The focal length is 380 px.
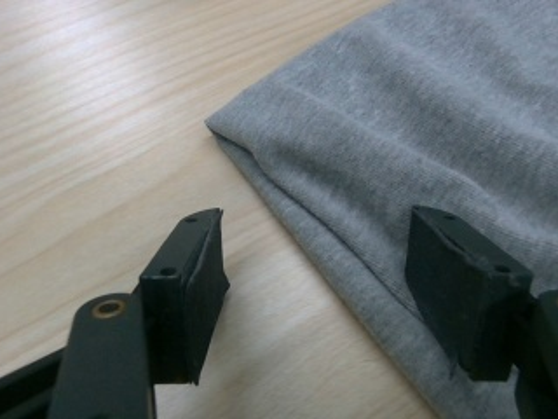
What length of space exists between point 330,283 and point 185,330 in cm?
4.7

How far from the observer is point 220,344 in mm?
103

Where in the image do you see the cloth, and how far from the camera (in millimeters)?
(483,112), 116 millimeters

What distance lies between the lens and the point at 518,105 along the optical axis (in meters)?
0.128

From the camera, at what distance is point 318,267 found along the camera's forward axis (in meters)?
0.102

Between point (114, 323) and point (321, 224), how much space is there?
0.061 meters

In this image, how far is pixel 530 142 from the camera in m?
0.107

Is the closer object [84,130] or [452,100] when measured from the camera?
[452,100]

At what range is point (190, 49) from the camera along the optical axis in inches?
6.64

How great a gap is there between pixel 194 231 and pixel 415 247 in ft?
0.171

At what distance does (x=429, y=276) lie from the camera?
0.084 metres

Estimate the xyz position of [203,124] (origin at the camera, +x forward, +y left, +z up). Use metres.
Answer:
(0.145, 0.029, 0.032)

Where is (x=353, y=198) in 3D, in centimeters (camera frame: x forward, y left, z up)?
(10.8, -2.1, 0.3)

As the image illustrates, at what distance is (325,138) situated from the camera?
115 mm

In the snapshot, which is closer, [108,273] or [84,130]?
[108,273]

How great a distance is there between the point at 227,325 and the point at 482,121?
0.319ft

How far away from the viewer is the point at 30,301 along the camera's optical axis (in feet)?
0.363
